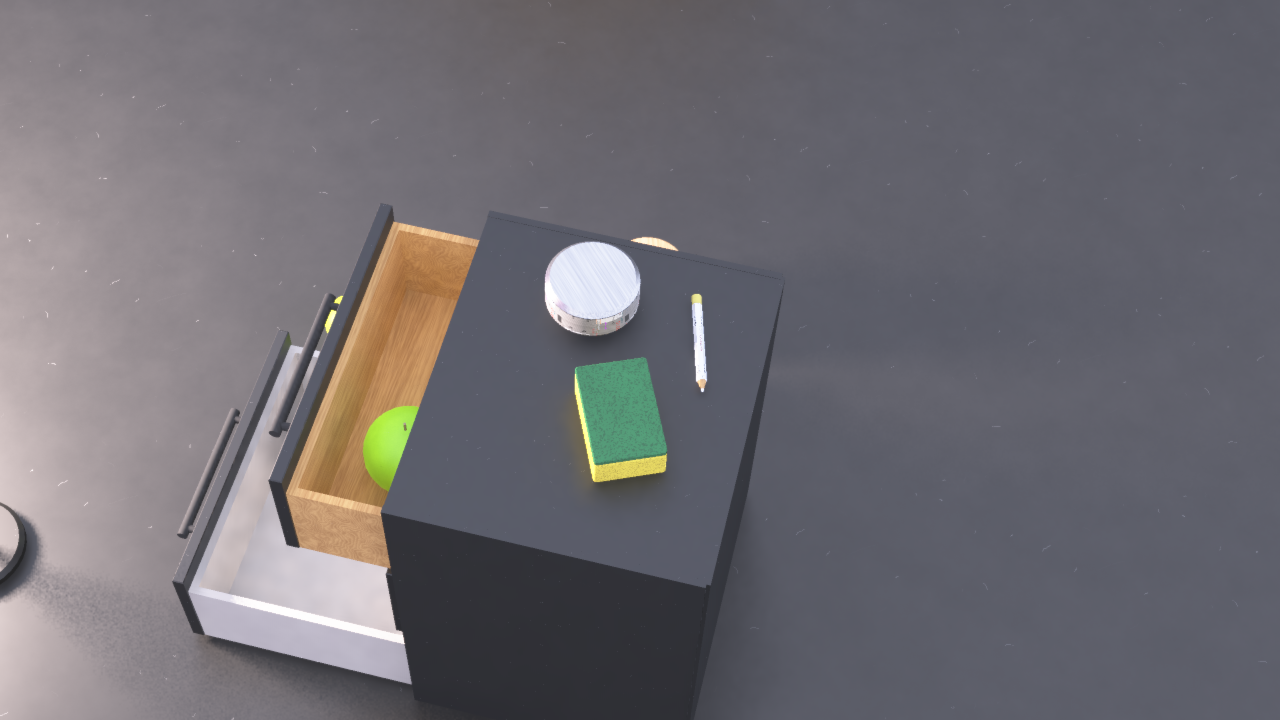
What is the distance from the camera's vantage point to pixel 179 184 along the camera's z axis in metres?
2.22

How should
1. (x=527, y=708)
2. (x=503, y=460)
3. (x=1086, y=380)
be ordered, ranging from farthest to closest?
1. (x=1086, y=380)
2. (x=527, y=708)
3. (x=503, y=460)

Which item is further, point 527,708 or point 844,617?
point 844,617

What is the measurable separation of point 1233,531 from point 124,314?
4.197 feet

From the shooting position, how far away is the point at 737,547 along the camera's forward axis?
77.86 inches

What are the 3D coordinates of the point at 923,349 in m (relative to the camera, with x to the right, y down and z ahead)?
(0.331, -0.012, 2.125)

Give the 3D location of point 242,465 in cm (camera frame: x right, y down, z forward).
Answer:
(-41.2, 10.9, 188.8)

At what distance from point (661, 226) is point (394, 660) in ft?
2.16

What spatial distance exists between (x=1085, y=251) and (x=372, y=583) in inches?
37.20

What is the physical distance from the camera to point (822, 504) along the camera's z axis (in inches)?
79.12

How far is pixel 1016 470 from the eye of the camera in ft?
6.70

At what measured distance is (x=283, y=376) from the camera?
6.391ft

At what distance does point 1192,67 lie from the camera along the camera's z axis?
2.38m

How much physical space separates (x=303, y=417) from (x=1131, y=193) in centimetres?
115.7

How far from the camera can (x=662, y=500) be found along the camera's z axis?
1542mm

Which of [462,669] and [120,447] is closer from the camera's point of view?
[462,669]

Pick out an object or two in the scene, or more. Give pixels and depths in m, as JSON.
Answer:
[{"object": "can", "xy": [592, 288], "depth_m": 1.615}]

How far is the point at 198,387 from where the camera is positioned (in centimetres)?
206.4
